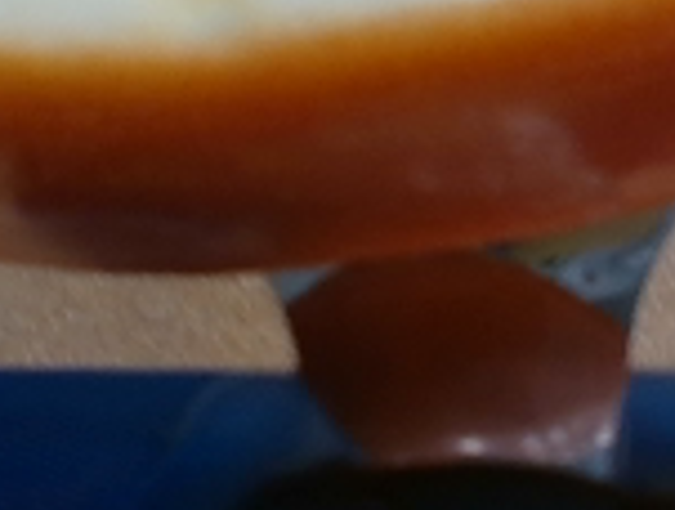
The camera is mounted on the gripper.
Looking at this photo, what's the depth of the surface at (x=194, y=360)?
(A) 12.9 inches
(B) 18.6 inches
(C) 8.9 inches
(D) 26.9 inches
A
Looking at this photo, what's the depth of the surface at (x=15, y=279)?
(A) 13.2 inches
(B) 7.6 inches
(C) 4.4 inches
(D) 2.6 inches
A
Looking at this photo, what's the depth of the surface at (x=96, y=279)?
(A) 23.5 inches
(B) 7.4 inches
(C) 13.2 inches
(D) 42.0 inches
C
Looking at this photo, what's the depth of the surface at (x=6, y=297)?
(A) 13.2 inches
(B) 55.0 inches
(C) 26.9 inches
A
